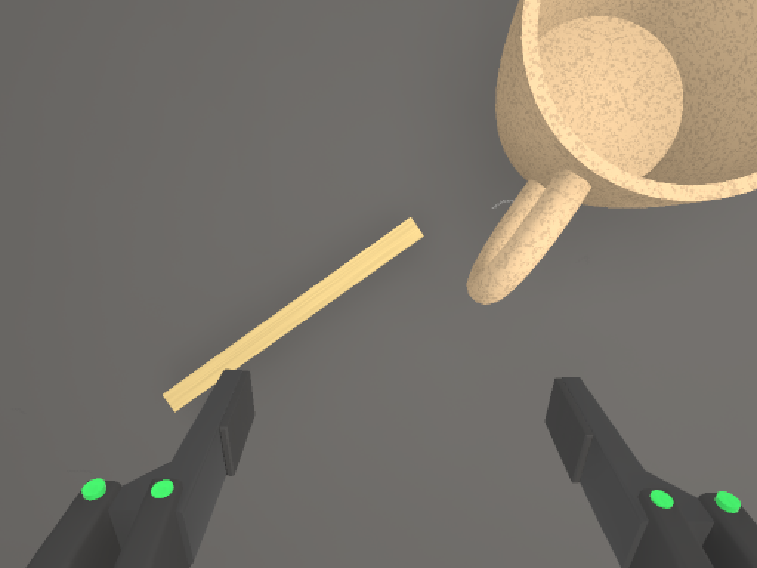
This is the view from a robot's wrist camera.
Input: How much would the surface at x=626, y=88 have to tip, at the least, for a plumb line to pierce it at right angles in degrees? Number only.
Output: 0
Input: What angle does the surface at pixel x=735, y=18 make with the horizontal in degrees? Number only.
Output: 84
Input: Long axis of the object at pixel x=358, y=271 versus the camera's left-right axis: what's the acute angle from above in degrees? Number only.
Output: 35
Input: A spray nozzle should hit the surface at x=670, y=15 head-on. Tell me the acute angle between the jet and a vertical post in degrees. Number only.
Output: 81
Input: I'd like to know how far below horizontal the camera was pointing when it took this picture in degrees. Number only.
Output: 84
